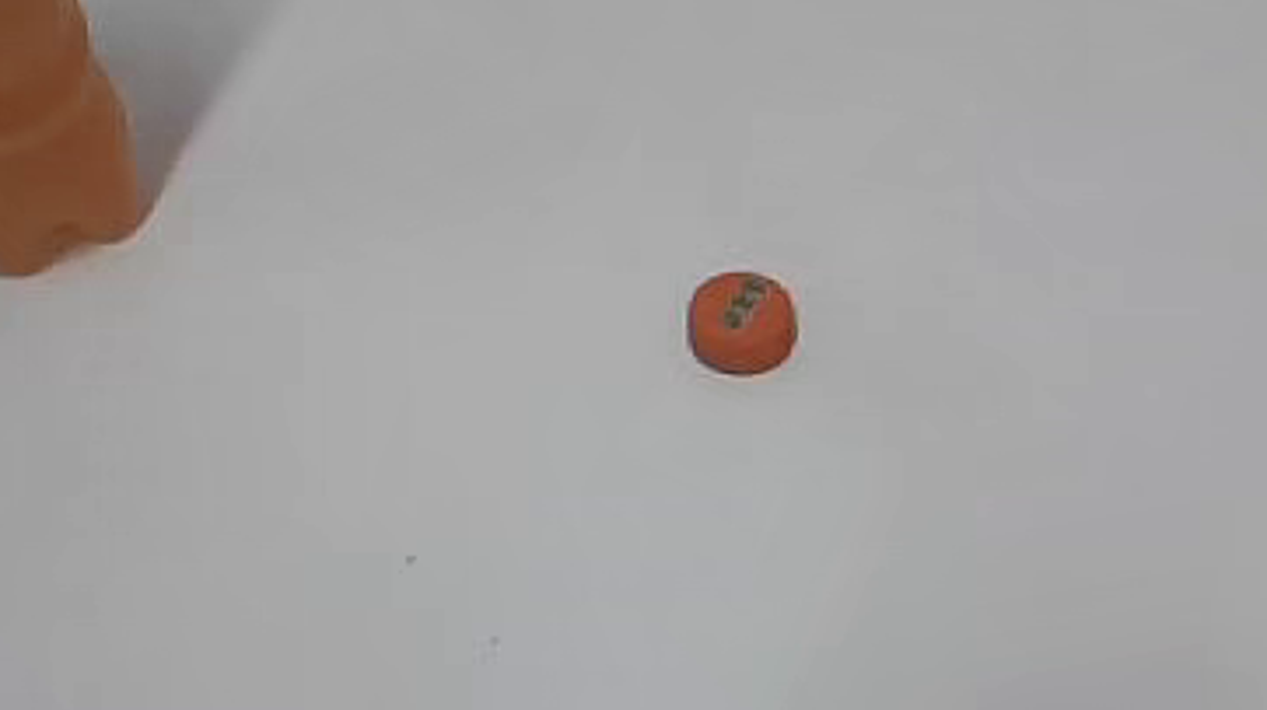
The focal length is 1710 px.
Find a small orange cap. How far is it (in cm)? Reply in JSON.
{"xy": [740, 313], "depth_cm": 45.1}
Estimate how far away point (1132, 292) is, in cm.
48.3
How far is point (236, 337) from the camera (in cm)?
46.1
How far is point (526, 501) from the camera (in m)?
0.429
